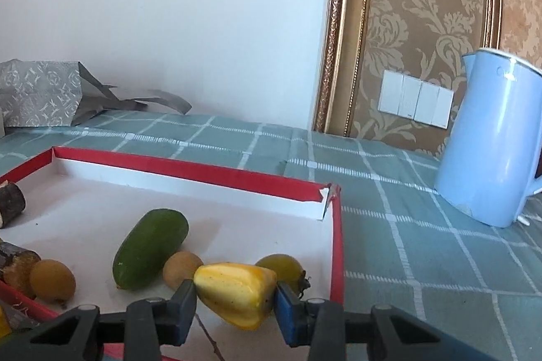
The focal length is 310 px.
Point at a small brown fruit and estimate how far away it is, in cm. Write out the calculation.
Position in the image: (180, 268)
Endpoints: (166, 284), (193, 254)
Size in the image = sqrt((193 - 166)^2 + (284 - 254)^2) = 40 px
True size: about 2.6 cm
Depth = focal length * true size / size in the image = 310 * 2.6 / 40 = 20.1 cm
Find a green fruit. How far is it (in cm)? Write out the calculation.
Position in the image: (288, 270)
Endpoints: (267, 255), (309, 287)
Size in the image = sqrt((309 - 267)^2 + (287 - 255)^2) = 53 px
True size: about 3.2 cm
Depth = focal length * true size / size in the image = 310 * 3.2 / 53 = 18.7 cm
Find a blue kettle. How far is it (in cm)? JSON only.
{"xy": [486, 176], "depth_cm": 30.4}
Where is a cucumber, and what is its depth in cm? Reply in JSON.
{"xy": [159, 234], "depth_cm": 20.5}
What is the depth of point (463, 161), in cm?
33.1
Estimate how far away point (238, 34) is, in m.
0.632
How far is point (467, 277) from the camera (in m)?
0.225
